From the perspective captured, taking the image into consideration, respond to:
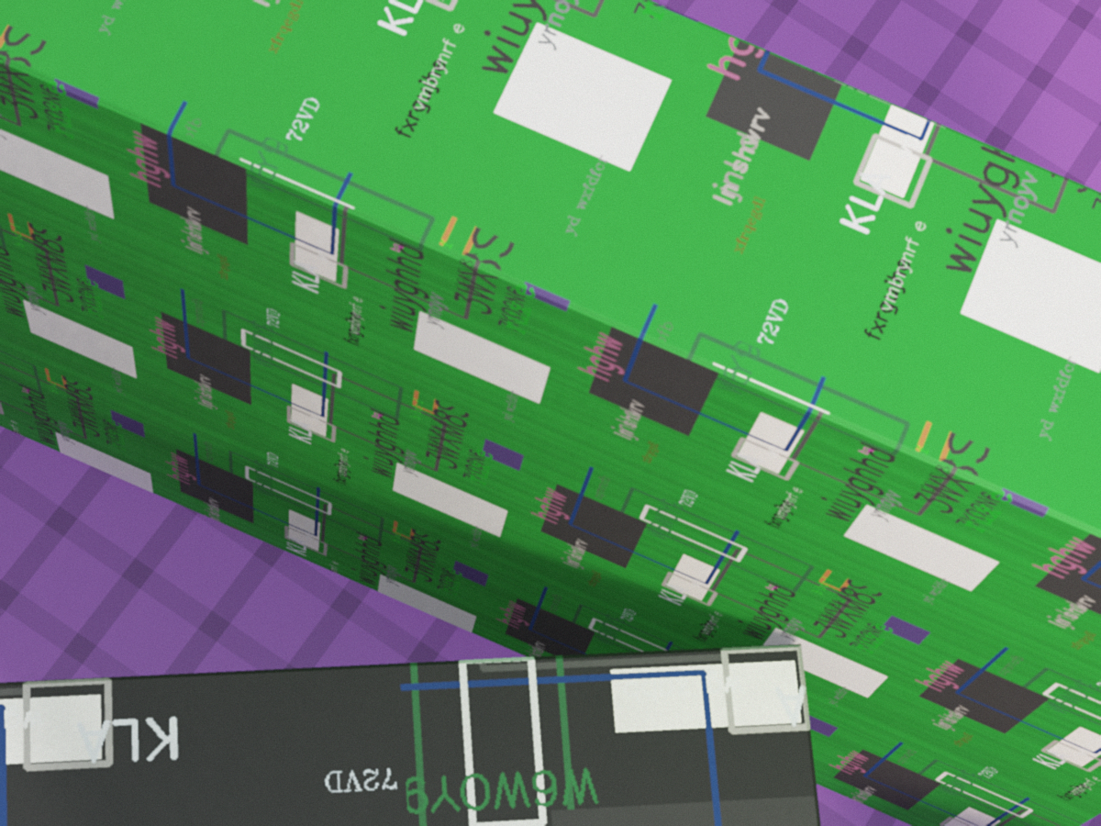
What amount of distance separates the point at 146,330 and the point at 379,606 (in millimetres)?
117

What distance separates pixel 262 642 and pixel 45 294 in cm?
11.6

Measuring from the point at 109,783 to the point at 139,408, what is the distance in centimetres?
9.2

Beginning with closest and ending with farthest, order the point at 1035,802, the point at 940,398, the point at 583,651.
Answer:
1. the point at 940,398
2. the point at 1035,802
3. the point at 583,651

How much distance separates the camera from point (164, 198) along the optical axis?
16.02 inches

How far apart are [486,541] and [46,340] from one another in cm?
9.5

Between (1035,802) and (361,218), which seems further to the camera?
(1035,802)

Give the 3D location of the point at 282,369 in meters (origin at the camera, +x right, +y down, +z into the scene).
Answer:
(-0.048, -0.008, 0.458)

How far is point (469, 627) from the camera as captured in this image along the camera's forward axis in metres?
0.560

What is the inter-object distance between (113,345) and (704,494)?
0.125 meters

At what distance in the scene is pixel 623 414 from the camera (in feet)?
1.346

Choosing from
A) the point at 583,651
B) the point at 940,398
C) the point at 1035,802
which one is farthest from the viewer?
the point at 583,651

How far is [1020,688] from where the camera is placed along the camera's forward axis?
17.75 inches

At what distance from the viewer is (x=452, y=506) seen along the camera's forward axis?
48.8cm

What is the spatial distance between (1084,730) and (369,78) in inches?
6.98

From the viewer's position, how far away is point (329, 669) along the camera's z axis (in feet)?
1.515

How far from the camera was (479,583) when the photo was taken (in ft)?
1.729

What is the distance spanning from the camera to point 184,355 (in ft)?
1.550

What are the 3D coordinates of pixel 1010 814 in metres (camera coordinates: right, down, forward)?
(0.094, 0.082, 0.521)

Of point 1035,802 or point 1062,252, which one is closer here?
point 1062,252

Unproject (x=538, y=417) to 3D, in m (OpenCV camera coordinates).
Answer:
(-0.002, 0.001, 0.427)

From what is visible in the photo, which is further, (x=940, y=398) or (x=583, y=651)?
(x=583, y=651)

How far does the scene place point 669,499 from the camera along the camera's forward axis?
17.21 inches
